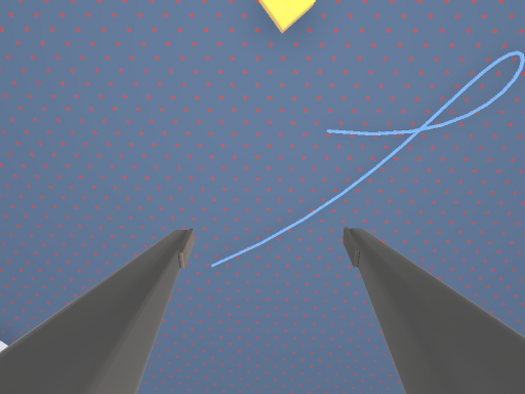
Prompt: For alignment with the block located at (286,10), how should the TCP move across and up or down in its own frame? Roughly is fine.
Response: You point straight at the block located at (286,10) after moving 1 cm to the right and 10 cm up.

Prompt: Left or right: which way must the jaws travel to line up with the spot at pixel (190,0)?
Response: To grasp the spot at pixel (190,0), the jaws have to slide left.

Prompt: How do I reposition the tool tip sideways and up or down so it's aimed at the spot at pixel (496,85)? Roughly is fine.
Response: Relative to where the gripper currently aims, the spot at pixel (496,85) lies 21 cm to the right and 4 cm up.

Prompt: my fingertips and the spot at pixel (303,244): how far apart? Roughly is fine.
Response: Measured at the fingertips, my distance to the spot at pixel (303,244) is 27 cm.

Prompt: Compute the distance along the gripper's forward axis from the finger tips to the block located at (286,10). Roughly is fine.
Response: Along the gripper's pointing direction, the block located at (286,10) lies ahead of the fingertips by 20 cm.

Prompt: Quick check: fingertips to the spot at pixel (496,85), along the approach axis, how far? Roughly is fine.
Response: Only counting the approach direction, the spot at pixel (496,85) is forward of the fingertip plane by 23 cm.

